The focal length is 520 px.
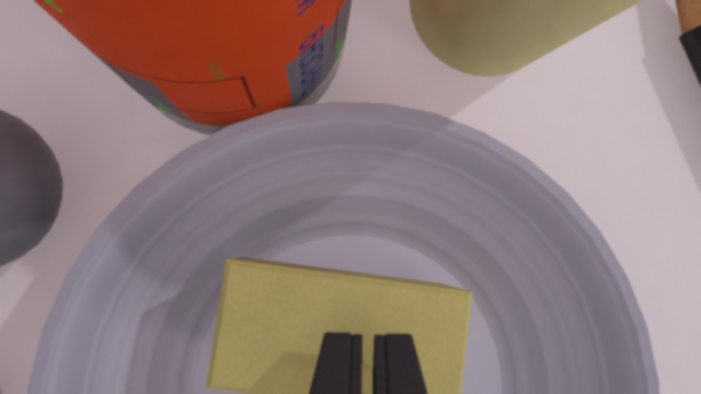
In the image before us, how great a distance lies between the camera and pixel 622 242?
0.160 m

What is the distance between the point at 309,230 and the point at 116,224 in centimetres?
5.0

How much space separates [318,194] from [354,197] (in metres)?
0.010

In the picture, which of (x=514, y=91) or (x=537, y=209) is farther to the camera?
(x=514, y=91)

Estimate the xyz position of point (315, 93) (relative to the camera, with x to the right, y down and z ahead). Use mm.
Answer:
(-10, -30, 147)

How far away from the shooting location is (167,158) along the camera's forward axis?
0.500 ft

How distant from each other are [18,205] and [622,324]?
5.97 inches

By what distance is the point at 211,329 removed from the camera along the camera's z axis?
0.145 metres

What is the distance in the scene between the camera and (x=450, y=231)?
0.484ft

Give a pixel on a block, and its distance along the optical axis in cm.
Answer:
[312, 303], 11.5 cm

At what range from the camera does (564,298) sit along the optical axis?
0.462ft

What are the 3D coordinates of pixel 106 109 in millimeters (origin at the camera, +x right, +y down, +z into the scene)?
(-72, -26, 153)

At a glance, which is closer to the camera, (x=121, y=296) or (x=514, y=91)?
(x=121, y=296)

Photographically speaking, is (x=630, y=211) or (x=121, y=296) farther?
(x=630, y=211)

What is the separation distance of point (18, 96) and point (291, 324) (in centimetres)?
10.9

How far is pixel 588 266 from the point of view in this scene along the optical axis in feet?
0.448

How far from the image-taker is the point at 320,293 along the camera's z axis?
11.5 centimetres

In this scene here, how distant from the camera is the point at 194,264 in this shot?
5.50 inches
